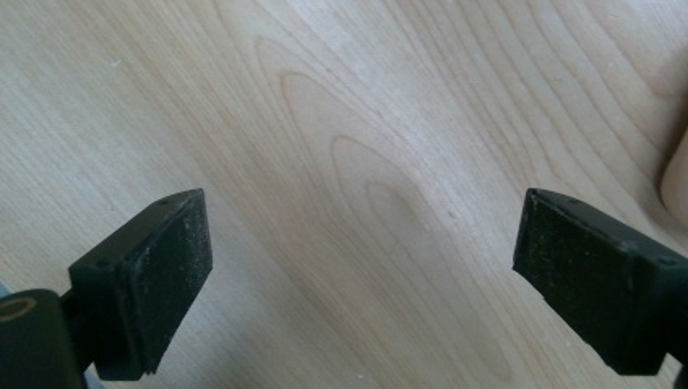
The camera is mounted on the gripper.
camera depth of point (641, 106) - 14.4 cm
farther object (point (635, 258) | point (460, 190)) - point (460, 190)
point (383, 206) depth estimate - 13.7 cm
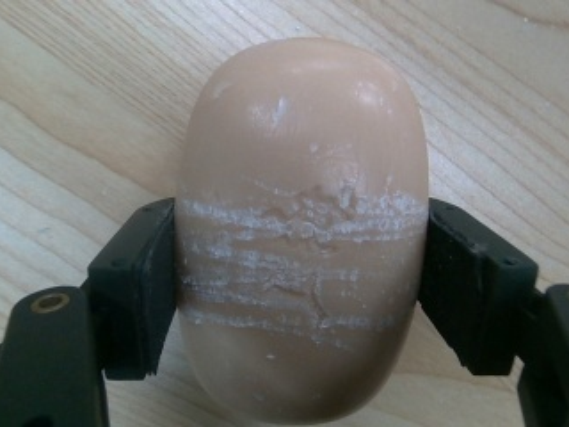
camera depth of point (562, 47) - 11.1 cm
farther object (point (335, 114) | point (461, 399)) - point (461, 399)
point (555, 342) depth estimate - 6.1 cm
